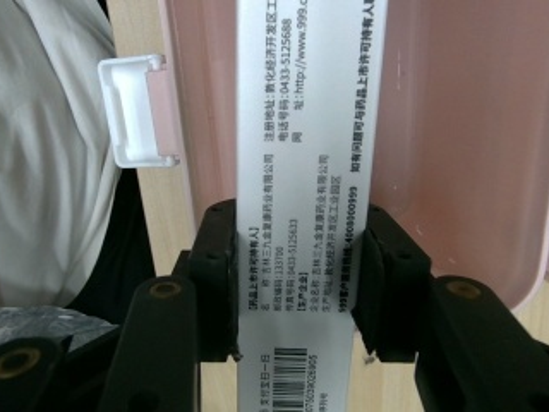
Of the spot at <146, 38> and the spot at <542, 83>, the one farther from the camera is the spot at <146, 38>.
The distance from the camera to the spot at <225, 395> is 33.8 centimeters.
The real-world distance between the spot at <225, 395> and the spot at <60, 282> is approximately 17.9 centimeters.
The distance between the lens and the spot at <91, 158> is 29.7 centimeters.
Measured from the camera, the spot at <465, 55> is 21.0 centimeters away.
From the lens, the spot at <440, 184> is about 24.5 centimeters away.
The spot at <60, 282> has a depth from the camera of 31.8 centimeters.
